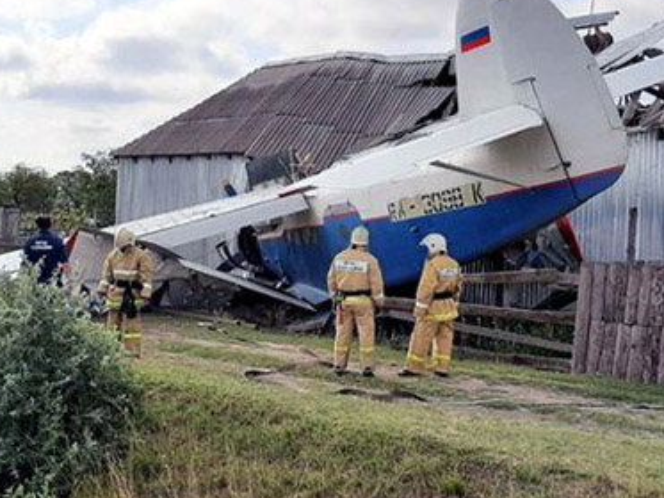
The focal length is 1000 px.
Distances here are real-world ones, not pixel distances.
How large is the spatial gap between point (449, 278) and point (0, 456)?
5.73 metres

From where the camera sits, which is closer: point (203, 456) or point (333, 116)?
point (203, 456)

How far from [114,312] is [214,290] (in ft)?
27.1

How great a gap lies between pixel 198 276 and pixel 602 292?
396 inches

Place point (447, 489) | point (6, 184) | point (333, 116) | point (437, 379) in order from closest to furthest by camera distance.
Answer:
1. point (447, 489)
2. point (437, 379)
3. point (333, 116)
4. point (6, 184)

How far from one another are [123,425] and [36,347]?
1114 millimetres

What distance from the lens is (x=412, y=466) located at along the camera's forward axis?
7583 millimetres

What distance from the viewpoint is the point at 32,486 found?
8.96m

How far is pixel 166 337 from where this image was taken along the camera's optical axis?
53.8 ft

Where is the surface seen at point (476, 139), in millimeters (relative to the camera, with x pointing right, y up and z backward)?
(2032, 1543, -14092)

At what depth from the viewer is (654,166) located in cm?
1939

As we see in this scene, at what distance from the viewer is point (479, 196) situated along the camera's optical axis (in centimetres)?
1618

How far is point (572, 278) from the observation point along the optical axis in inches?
563

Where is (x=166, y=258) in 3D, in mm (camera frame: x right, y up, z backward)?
(-3394, -201, -20732)

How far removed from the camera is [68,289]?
10.5 meters

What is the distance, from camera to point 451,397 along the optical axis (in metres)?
11.0

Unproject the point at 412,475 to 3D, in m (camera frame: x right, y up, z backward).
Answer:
(0.60, -1.71, -7.53)

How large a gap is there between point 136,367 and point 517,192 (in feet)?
23.2

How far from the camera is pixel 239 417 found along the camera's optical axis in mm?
9319

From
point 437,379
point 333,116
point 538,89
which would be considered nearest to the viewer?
point 437,379

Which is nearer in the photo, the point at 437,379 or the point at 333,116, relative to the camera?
the point at 437,379

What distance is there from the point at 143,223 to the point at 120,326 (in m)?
6.51

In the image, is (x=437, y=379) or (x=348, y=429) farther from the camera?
(x=437, y=379)
